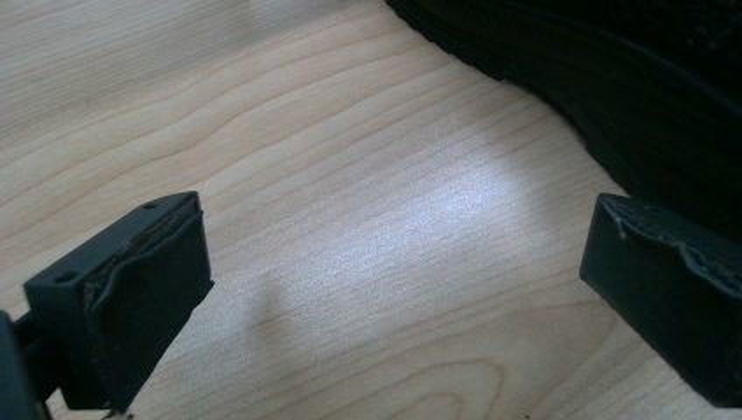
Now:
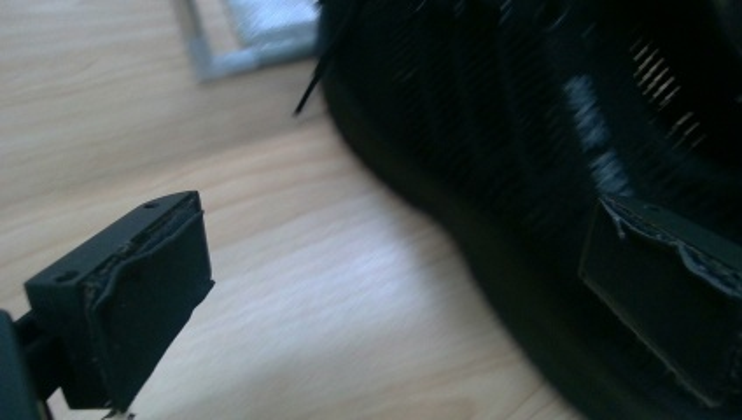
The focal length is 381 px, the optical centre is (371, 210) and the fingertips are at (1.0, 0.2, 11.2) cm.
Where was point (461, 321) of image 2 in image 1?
[566, 213]
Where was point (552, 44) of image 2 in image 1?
out of view
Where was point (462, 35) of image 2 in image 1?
out of view
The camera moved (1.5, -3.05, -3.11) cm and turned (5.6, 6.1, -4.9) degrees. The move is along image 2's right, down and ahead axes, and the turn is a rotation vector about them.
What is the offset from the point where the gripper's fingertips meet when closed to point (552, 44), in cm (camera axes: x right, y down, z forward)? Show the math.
Same point in image 1: out of view, so can't triangulate
Depth: about 12.4 cm
Right of the camera = (x - centre x) * depth / focal length = (552 - 371) * 12.4 / 381 = 5.9 cm
Down from the camera = (y - centre y) * depth / focal length = (44 - 210) * 12.4 / 381 = -5.4 cm
From the fingertips = (right, down, depth) - fingertips = (5.9, -5.4, 12.4) - (1.0, 0.2, 11.2) = (4.9, -5.6, 1.2) cm
If I closed now, would that point be between the fingertips? no
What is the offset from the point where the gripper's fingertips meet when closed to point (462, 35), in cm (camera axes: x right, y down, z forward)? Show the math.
Same point in image 1: out of view, so can't triangulate
Depth: about 14.0 cm
Right of the camera = (x - centre x) * depth / focal length = (462 - 371) * 14.0 / 381 = 3.3 cm
Down from the camera = (y - centre y) * depth / focal length = (35 - 210) * 14.0 / 381 = -6.4 cm
From the fingertips = (right, down, depth) - fingertips = (3.3, -6.4, 14.0) - (1.0, 0.2, 11.2) = (2.3, -6.6, 2.8) cm
If I closed now, would that point be between the fingertips? no
